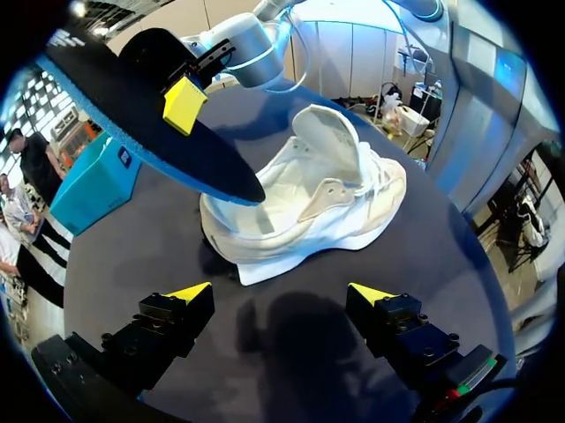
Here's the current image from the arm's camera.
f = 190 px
Going straight from the shoe located at column 309, row 207 to the spot at pixel column 296, row 129 covers 7.9 cm.
The distance separating the spot at pixel column 395, row 85 and the spot at pixel column 124, row 188 is roughly 290.1 cm.
For the spot at pixel column 395, row 85 versus the shoe located at column 309, row 207, the deeper object is the spot at pixel column 395, row 85.
When the spot at pixel column 393, row 199 and the spot at pixel column 124, row 188 are compared by camera distance, the farther is the spot at pixel column 124, row 188.
The distance from the camera to the spot at pixel column 159, row 123 comes out to 7.1 cm.
Comparing the spot at pixel column 296, row 129 with the spot at pixel column 424, row 185, the nearer to the camera is the spot at pixel column 296, row 129.
The spot at pixel column 393, row 199 and the spot at pixel column 424, row 185 are 15.9 cm apart.
The z-distance from the camera to the spot at pixel column 192, row 95 is 9.3 cm.
